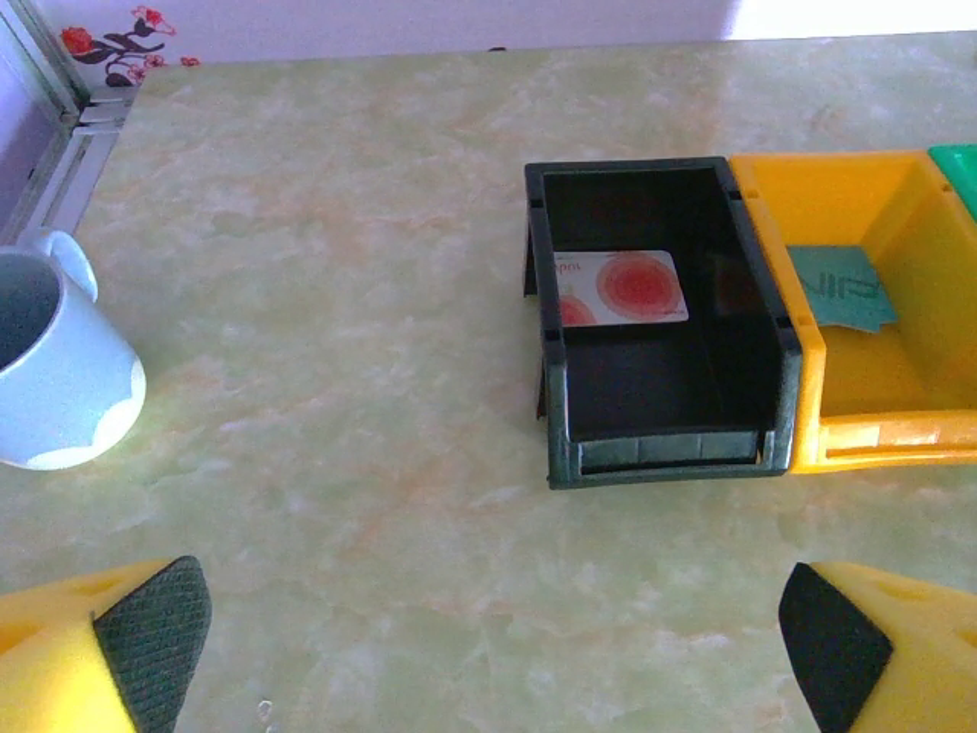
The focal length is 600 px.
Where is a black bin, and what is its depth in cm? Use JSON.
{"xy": [657, 449], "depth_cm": 29.3}
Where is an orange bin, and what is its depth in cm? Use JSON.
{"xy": [893, 435], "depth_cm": 29.5}
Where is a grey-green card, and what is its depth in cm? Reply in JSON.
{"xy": [840, 284], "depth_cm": 38.1}
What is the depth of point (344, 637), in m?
0.29
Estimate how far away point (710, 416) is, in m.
0.34
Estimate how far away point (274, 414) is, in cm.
35.3
